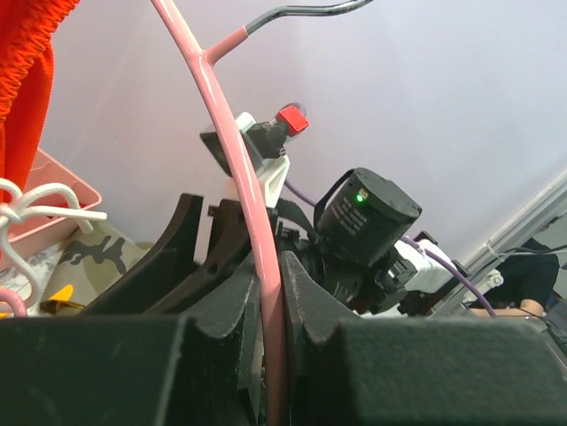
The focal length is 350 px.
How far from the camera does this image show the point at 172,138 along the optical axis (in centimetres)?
69.8

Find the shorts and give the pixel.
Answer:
[23,71]

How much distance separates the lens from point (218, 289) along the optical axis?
0.099 metres

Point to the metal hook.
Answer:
(302, 11)

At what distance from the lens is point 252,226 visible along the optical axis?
0.369ft

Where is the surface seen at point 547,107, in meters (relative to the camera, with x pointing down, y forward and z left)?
(-0.192, 0.608, -0.481)

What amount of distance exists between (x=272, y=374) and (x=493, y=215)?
28.72 inches

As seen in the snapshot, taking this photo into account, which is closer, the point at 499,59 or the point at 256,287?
the point at 256,287

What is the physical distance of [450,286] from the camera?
48.9 centimetres

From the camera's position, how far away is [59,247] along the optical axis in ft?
1.966

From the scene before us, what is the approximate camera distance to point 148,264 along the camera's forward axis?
228mm

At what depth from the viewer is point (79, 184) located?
2.096ft

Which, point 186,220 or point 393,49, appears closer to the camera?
point 186,220

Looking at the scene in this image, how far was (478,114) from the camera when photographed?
0.626 m

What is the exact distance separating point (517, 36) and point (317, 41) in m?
0.336

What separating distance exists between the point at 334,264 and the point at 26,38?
238mm

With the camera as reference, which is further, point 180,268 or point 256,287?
point 180,268

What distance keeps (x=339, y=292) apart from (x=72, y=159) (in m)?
0.695

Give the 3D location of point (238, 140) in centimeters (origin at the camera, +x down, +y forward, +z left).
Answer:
(-2.6, 11.8, 1.3)
